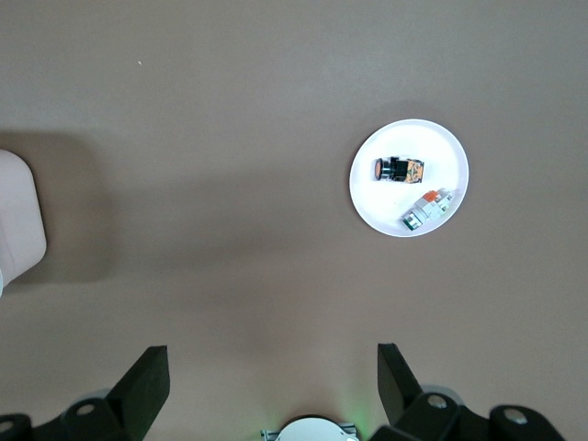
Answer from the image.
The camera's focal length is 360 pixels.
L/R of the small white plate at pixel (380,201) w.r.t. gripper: Right.
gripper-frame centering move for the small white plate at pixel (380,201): Right 152 mm and up 44 mm.
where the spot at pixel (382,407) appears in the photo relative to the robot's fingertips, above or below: Below.
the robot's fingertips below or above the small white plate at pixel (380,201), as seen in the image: Below.
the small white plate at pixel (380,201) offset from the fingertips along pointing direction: 418 mm.
